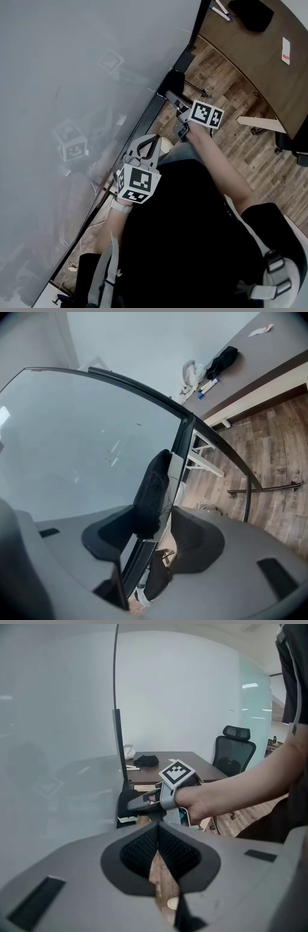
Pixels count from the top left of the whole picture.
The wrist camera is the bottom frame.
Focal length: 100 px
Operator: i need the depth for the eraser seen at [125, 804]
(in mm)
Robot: 265 millimeters
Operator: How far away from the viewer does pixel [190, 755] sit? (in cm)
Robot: 112.3 centimeters
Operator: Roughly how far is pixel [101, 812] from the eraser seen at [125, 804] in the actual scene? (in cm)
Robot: 10.1 centimeters
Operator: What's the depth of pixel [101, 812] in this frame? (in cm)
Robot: 16.6 centimeters
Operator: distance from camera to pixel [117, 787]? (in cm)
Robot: 32.3 centimeters
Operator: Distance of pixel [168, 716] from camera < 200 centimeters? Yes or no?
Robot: yes
